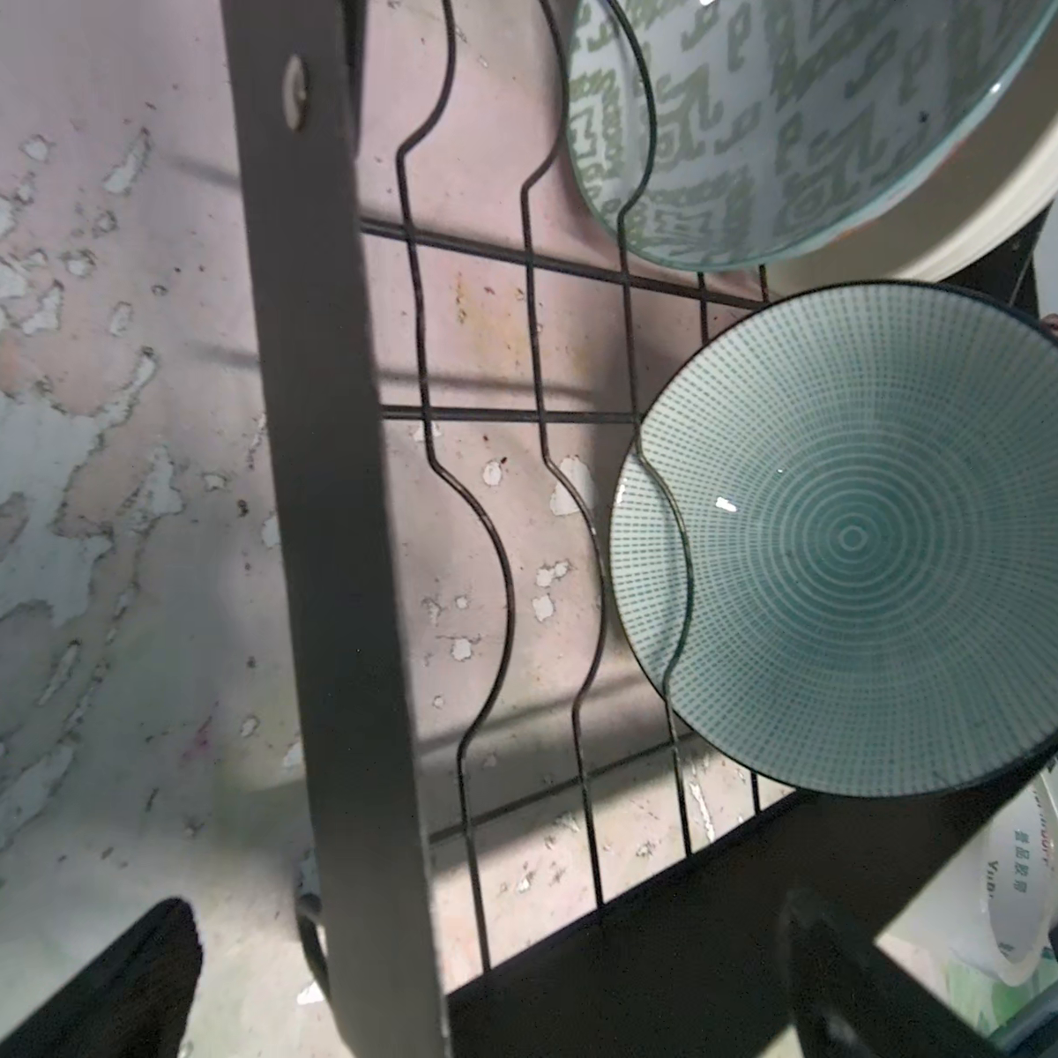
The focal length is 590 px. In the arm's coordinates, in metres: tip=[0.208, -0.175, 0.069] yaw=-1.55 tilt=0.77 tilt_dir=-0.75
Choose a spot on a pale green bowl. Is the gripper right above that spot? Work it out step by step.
Pale green bowl: at (889, 450)
Where the gripper would land: (334, 816)
Error right in the picture ≈ 0.128 m
Error up in the picture ≈ 0.086 m
Picture right, in the arm's axes = (cos(yaw), sin(yaw)) = (cos(-1.55), sin(-1.55)) = (0.021, -1.000)
Picture up, in the arm's axes = (-sin(yaw), cos(yaw)) = (1.000, 0.021)
Move = error right × picture right + error up × picture up = 0.128 × (0.021, -1.000) + 0.086 × (1.000, 0.021) = (0.089, -0.126) m
Target = tip + move = (0.208, -0.175) + (0.089, -0.126) = (0.297, -0.301) m
Distance to move = √(0.089² + (-0.126)²) = 0.154 m
Lined up (within 0.02 m)? 0.154 ≥ 0.02, so no
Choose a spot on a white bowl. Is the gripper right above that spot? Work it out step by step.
White bowl: at (1047, 122)
Where the gripper would land: (334, 816)
Error right in the picture ≈ 0.131 m
Error up in the picture ≈ 0.152 m
Picture right, in the arm's axes = (cos(yaw), sin(yaw)) = (cos(-1.55), sin(-1.55)) = (0.021, -1.000)
Picture up, in the arm's axes = (-sin(yaw), cos(yaw)) = (1.000, 0.021)
Move = error right × picture right + error up × picture up = 0.131 × (0.021, -1.000) + 0.152 × (1.000, 0.021) = (0.155, -0.128) m
Target = tip + move = (0.208, -0.175) + (0.155, -0.128) = (0.363, -0.303) m
Distance to move = √(0.155² + (-0.128)²) = 0.201 m
Lined up (within 0.02 m)? 0.201 ≥ 0.02, so no
